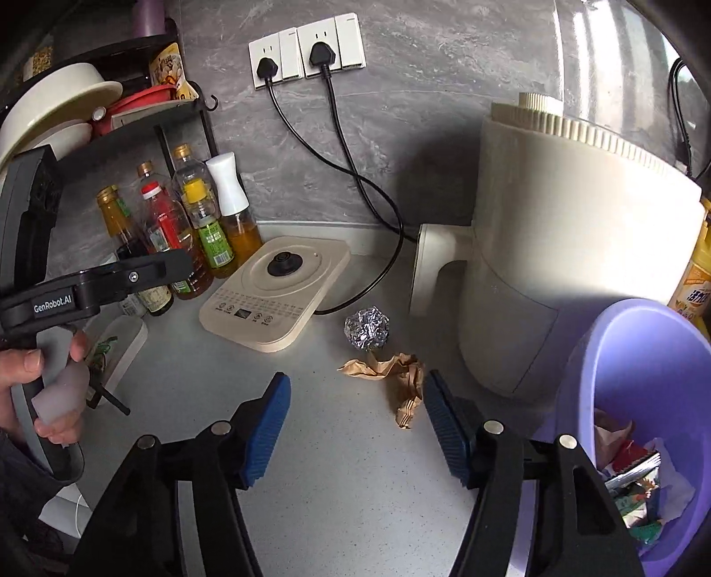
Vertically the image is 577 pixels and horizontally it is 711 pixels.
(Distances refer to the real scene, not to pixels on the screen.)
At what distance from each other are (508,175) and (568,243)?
0.056 m

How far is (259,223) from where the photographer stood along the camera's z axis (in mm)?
489

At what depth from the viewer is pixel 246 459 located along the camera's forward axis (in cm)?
6.6

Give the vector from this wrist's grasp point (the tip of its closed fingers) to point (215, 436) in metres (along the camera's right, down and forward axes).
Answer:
(-0.043, 0.004, -0.061)

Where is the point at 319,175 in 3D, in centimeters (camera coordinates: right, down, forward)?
(-5.6, -20.2, 39.2)

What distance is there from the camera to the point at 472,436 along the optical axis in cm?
7.1

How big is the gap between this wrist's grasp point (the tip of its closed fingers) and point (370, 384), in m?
0.157

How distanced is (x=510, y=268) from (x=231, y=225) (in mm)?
422

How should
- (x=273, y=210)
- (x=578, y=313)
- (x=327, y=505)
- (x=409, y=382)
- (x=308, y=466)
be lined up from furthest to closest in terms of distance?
(x=273, y=210) → (x=409, y=382) → (x=308, y=466) → (x=327, y=505) → (x=578, y=313)

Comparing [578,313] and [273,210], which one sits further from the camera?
[273,210]

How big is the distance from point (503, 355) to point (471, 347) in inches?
1.73

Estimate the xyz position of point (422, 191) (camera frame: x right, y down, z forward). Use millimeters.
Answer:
(96, -161, 360)

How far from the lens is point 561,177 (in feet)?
0.337

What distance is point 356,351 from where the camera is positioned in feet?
1.021

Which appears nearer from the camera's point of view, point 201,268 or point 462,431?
point 462,431

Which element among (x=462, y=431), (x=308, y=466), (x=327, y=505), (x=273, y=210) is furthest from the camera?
(x=273, y=210)

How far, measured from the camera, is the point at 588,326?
13.7 centimetres

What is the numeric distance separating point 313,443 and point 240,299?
226 millimetres

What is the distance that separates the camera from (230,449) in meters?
0.068

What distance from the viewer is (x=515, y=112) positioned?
0.374 feet

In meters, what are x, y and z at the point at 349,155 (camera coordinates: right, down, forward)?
(-0.008, -0.212, 0.348)

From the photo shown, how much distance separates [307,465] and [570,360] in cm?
22.6

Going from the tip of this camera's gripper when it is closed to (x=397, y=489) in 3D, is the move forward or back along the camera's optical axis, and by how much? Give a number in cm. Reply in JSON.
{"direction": "forward", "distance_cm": 6.5}

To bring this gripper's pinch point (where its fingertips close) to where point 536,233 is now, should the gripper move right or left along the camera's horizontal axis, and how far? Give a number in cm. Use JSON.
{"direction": "right", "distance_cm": 10.8}

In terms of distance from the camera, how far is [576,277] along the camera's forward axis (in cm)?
12.7

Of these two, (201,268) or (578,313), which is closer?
(578,313)

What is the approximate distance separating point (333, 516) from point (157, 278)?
0.224m
